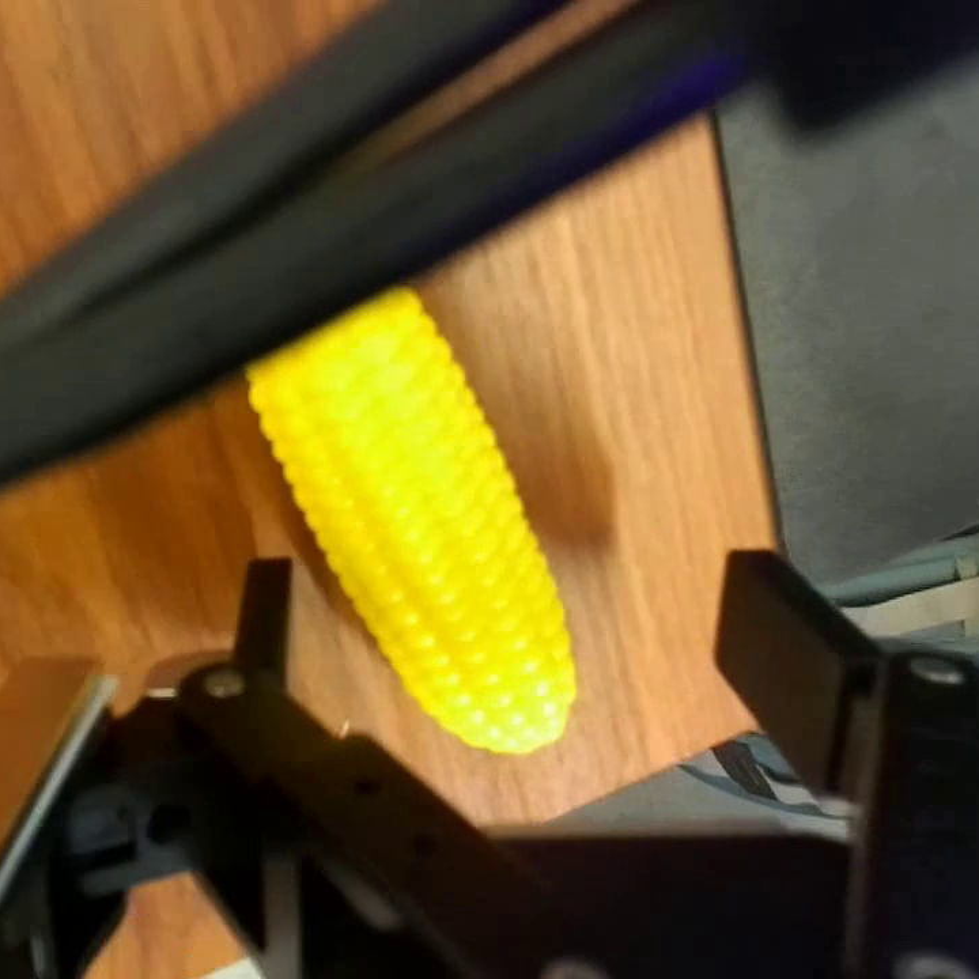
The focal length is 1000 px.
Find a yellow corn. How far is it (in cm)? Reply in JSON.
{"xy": [361, 396], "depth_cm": 15.0}
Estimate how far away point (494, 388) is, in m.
0.180
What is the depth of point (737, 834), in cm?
9.7
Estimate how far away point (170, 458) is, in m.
0.167
